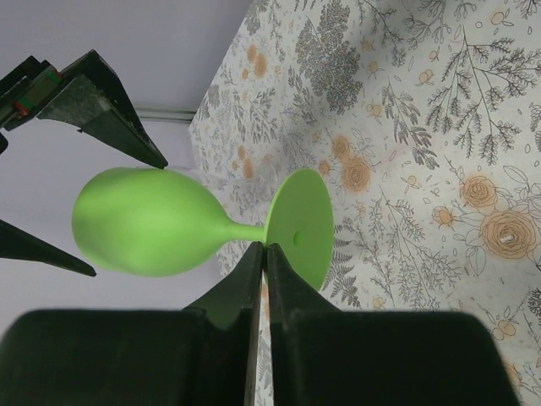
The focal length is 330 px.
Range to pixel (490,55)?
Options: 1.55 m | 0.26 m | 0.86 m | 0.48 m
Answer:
0.26 m
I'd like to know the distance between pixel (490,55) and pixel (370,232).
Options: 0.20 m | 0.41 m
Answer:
0.20 m
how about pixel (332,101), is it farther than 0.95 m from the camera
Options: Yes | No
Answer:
No
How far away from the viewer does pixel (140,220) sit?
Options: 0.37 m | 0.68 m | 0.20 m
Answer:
0.20 m
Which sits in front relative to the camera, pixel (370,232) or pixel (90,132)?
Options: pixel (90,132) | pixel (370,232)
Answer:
pixel (90,132)
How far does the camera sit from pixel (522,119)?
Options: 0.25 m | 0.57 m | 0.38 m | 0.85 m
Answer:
0.25 m
